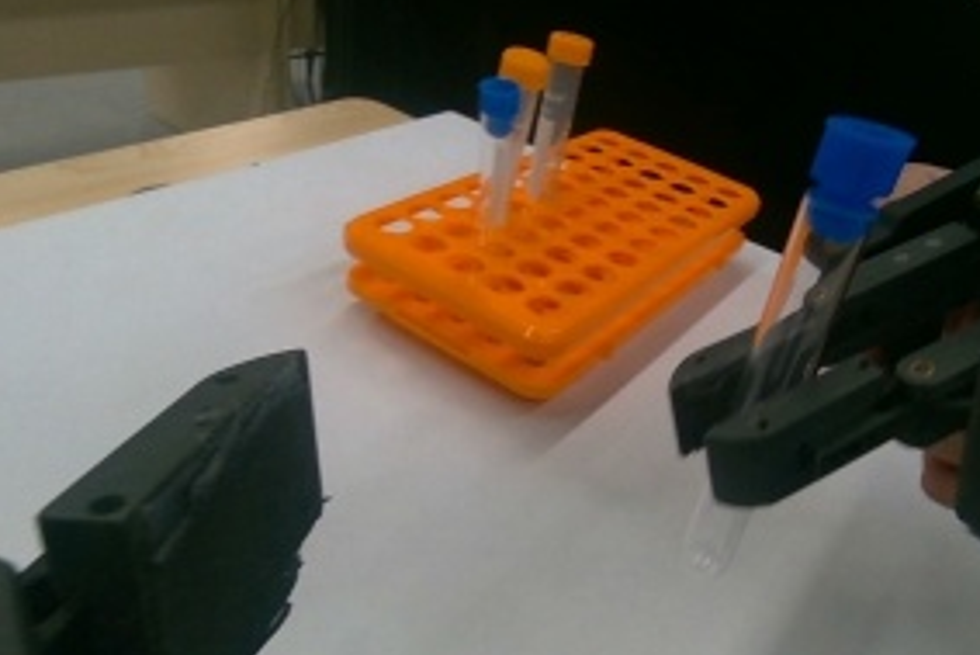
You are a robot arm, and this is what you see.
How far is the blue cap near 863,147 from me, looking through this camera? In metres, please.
0.134 metres

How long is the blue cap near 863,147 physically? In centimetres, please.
2.2 centimetres

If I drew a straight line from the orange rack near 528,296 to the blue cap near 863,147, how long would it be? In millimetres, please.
203 millimetres

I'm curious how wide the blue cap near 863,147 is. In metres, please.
0.014 metres

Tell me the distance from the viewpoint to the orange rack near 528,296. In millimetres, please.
325 millimetres

